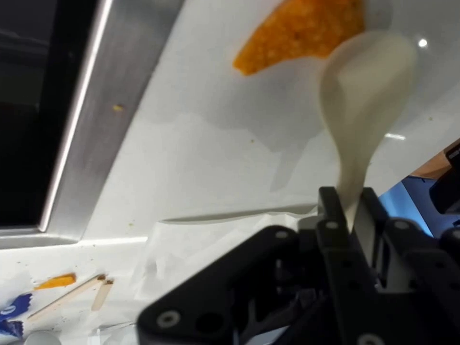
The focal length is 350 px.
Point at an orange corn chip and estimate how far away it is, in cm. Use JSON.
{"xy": [302, 33], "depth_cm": 11.6}
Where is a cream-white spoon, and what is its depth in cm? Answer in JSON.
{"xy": [367, 81], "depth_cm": 13.8}
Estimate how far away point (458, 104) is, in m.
0.191
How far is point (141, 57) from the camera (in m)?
0.103
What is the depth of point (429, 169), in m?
0.396
